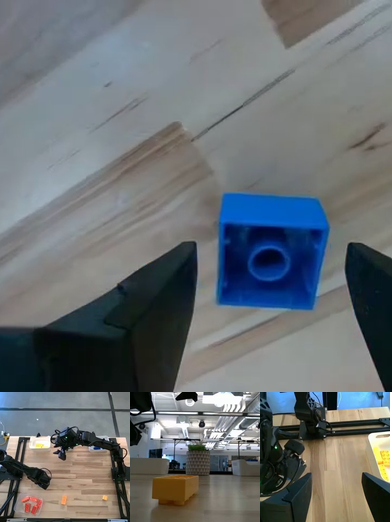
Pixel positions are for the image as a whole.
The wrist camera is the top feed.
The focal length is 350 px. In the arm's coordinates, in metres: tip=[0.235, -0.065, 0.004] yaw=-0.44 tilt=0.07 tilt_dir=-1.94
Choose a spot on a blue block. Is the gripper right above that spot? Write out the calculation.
Blue block: at (269, 253)
Spot straight below the gripper: (276, 255)
Offset right in the image ≈ -0.002 m
Offset up in the image ≈ -0.002 m
Image right, in the arm's axes = (cos(yaw), sin(yaw)) = (cos(-0.44), sin(-0.44)) = (0.905, -0.426)
Image up, in the arm's axes = (-sin(yaw), cos(yaw)) = (0.426, 0.905)
Move = offset right × image right + offset up × image up = -0.002 × (0.905, -0.426) + (-0.002) × (0.426, 0.905) = (-0.003, -0.001) m
Target = tip + move = (0.235, -0.065) + (-0.003, -0.001) = (0.232, -0.066) m
Length of the move = √((-0.003)² + (-0.001)²) = 0.003 m
Lined up (within 0.02 m)? 0.003 < 0.02, so yes
